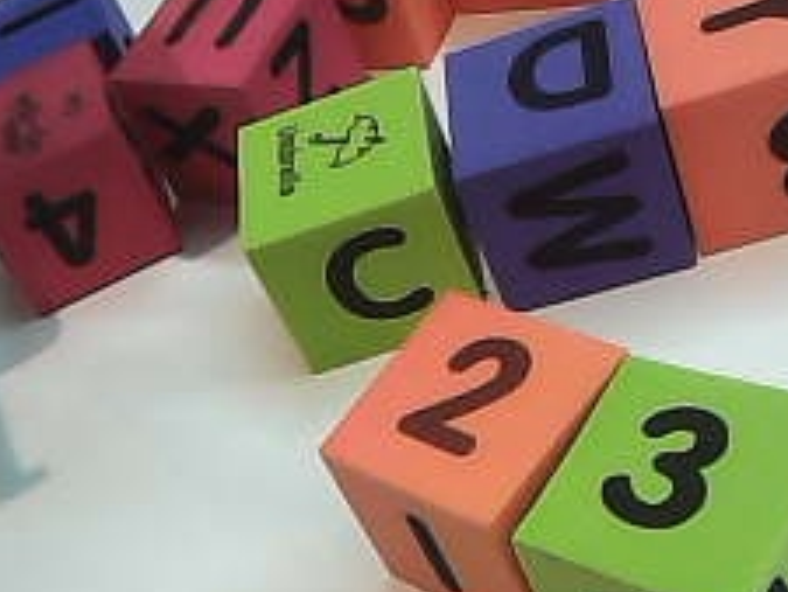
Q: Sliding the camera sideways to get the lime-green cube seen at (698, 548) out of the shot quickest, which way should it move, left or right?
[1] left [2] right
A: 1
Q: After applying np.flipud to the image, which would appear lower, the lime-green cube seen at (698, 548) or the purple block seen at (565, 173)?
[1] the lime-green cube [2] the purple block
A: 2
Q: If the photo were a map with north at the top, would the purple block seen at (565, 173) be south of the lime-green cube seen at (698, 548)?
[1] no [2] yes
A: 1
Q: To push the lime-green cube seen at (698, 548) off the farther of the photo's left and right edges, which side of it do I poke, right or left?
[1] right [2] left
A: 1
